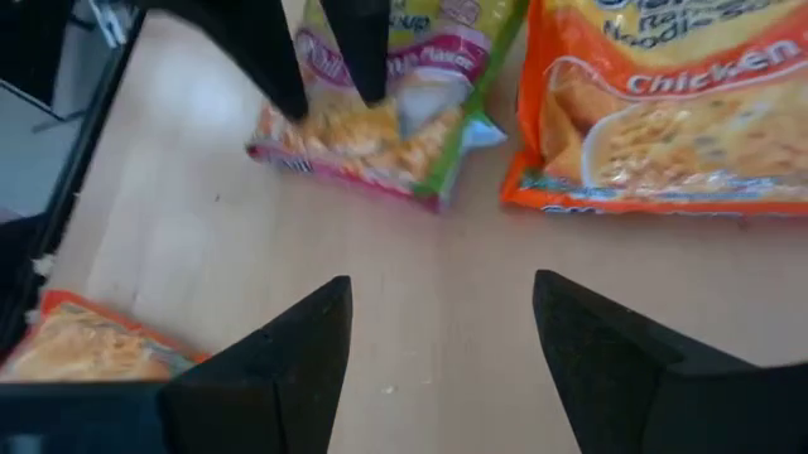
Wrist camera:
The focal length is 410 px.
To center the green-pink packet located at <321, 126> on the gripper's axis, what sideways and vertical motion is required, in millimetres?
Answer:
It needs 51mm left and 31mm up.
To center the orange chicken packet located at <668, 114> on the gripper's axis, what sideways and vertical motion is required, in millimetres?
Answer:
It needs 77mm right and 43mm up.
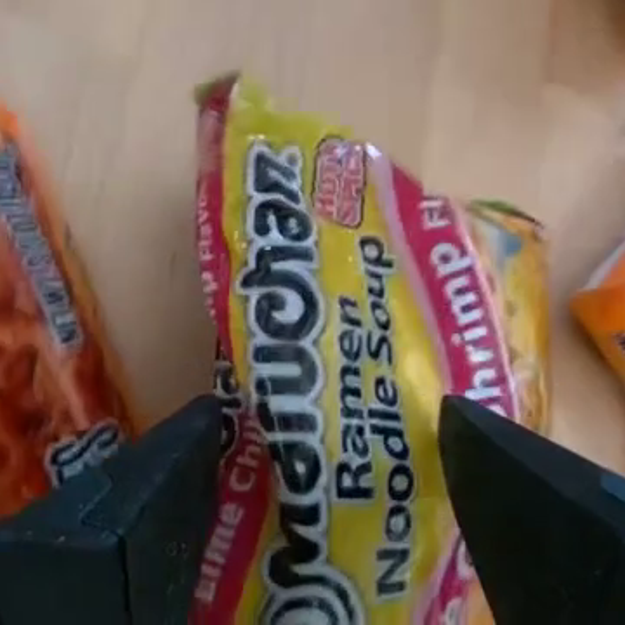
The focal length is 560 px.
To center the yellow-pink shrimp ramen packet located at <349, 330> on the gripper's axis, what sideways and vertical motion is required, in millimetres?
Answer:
It needs 3mm right and 18mm up.
